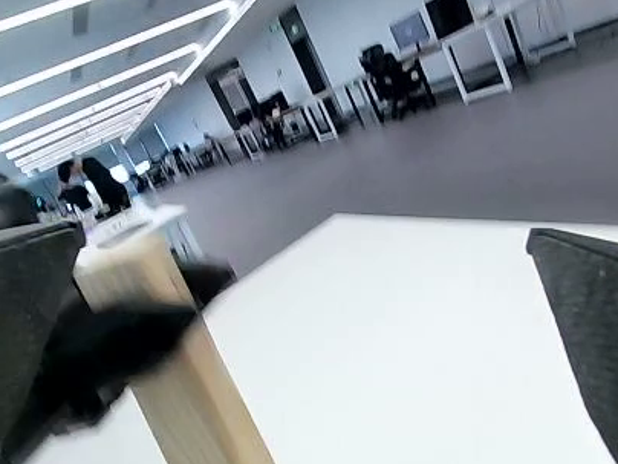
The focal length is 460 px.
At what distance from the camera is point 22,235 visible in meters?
0.079

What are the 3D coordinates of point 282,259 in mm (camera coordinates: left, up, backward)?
(50, -51, -872)

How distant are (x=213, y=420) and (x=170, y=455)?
0.028 metres

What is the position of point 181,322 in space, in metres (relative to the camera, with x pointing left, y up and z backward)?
(0.049, -0.035, -0.181)

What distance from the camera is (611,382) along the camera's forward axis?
0.074 meters

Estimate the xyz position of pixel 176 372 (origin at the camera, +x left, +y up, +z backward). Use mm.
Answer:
(53, -57, -191)

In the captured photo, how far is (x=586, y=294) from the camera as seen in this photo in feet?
0.257

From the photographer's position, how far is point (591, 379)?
0.079m

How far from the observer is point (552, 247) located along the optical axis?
87 millimetres

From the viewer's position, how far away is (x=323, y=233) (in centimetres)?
90.1

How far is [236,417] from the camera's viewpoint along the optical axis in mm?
201

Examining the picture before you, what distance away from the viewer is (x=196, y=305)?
0.193 metres

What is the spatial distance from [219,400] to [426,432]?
0.215 metres

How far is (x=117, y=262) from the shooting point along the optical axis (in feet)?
0.603
